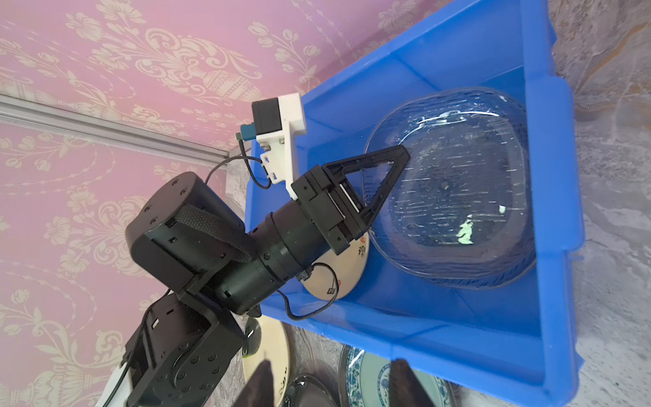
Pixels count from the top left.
pixel [354, 369] range from camera - 36.6 cm
farthest of pixel [193, 289] and pixel [248, 137] - Pixel [248, 137]
pixel [365, 219] vs pixel [65, 129] farther - Pixel [65, 129]
far object pixel [383, 359] vs pixel [105, 272] - Pixel [105, 272]
distance pixel [354, 369] to pixel [193, 289] - 22.9 cm
